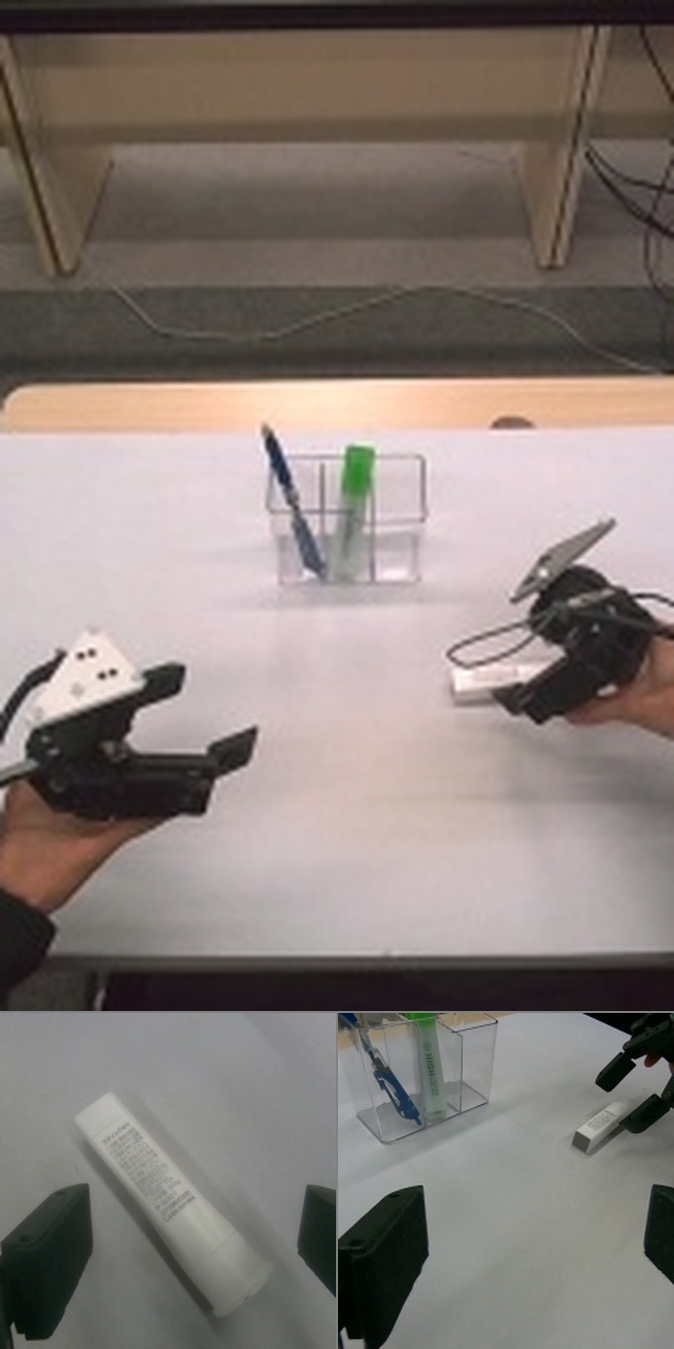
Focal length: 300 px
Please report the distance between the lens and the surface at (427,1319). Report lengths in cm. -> That's 17.9 cm.
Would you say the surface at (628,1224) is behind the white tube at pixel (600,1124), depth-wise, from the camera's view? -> no
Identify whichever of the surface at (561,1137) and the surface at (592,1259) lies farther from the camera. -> The surface at (561,1137) lies farther out.
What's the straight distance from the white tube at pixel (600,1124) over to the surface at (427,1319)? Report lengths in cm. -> Roughly 23.1 cm.
